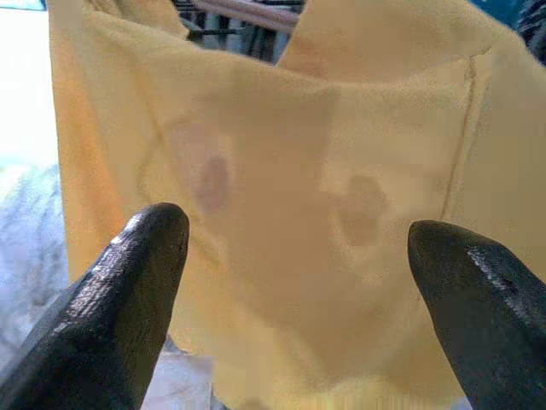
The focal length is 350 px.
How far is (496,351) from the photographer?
0.066 metres

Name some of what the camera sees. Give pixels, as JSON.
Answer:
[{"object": "yellow cloth", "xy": [281, 155]}]

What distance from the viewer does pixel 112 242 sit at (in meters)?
0.074

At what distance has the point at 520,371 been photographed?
0.061m

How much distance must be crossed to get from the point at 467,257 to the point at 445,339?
2.1 cm

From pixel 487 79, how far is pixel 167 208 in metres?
0.115

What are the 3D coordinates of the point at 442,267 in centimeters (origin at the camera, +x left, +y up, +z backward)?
(-4.1, -1.5, -8.6)

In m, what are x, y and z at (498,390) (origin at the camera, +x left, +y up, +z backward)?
(-0.041, -0.035, -0.065)

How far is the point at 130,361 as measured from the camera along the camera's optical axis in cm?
6.7

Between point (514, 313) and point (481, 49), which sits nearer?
point (514, 313)

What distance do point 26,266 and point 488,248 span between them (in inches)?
43.64

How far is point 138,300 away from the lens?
0.069m

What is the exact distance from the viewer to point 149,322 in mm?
74

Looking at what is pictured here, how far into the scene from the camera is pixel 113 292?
6.3 cm

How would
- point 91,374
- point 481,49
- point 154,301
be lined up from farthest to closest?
1. point 481,49
2. point 154,301
3. point 91,374

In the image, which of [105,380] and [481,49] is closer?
[105,380]

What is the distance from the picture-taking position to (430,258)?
0.299 feet

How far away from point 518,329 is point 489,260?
16 mm
